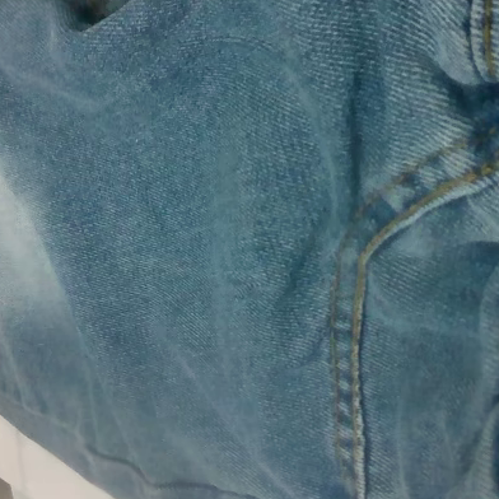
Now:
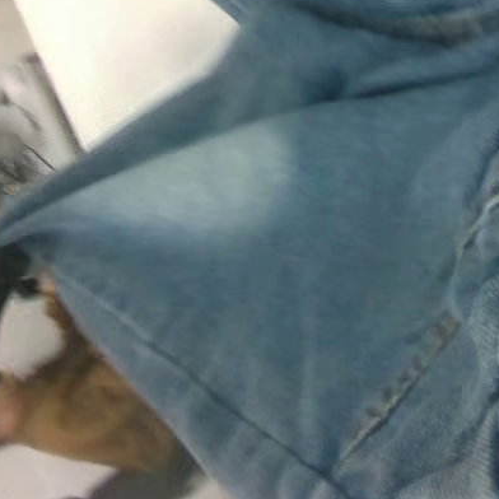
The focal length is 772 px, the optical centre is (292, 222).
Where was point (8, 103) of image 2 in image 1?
out of view
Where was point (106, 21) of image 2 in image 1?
out of view
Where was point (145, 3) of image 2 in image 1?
out of view
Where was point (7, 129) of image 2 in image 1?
out of view
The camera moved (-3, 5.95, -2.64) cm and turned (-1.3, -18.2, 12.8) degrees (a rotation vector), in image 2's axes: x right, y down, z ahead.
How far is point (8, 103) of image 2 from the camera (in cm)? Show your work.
In image 1: out of view, so can't triangulate
Estimated depth ≈ 203.8 cm
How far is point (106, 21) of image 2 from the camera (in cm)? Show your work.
In image 1: out of view, so can't triangulate
Estimated depth ≈ 60.1 cm
